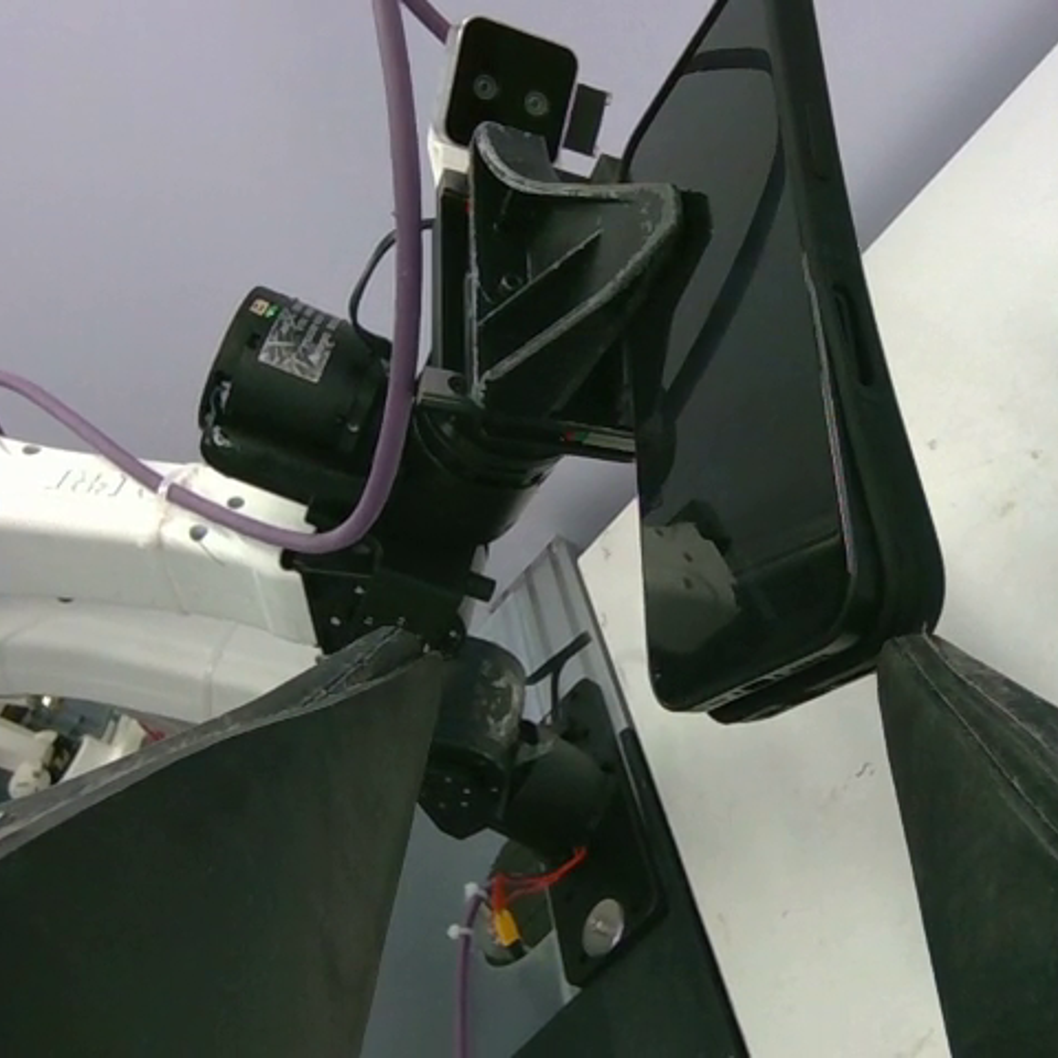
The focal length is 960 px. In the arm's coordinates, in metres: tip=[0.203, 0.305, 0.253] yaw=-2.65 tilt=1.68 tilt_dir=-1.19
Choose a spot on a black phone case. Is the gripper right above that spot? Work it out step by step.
Black phone case: pixel (898, 589)
Going straight down, the gripper lands: right of the image
Offset right in the image ~ 0.030 m, after correcting for the viewing angle (in raw pixels, the point is left of the landing spot)
Offset up in the image ~ 0.010 m
Image right, in the arm's axes = (cos(yaw), sin(yaw)) = (cos(-2.65), sin(-2.65)) = (-0.882, -0.472)
Image up, in the arm's axes = (-sin(yaw), cos(yaw)) = (0.472, -0.882)
Move = offset right * image right + offset up * image up = 0.030 * (-0.882, -0.472) + 0.010 * (0.472, -0.882) = (-0.022, -0.023) m
Goal = tip + move = (0.203, 0.305) + (-0.022, -0.023) = (0.181, 0.282) m
Length of the move = sqrt((-0.022)**2 + (-0.023)**2) = 0.032 m
Lined up (within 0.02 m)? 0.032 >= 0.02, so no
